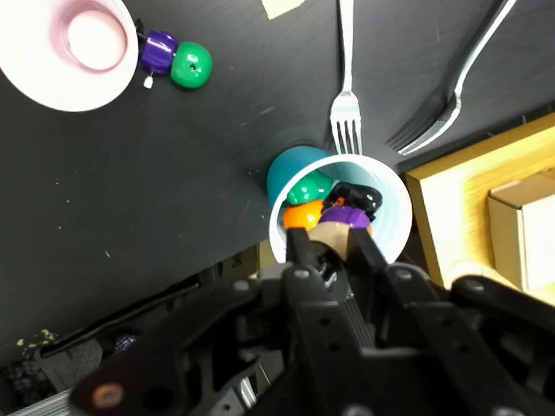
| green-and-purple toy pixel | (177, 60) |
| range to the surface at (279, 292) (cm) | 12.7 |
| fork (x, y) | (346, 108) |
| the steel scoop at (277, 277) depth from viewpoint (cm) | not in this picture |
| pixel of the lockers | not found |
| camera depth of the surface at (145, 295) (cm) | 40.3 |
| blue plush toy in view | no |
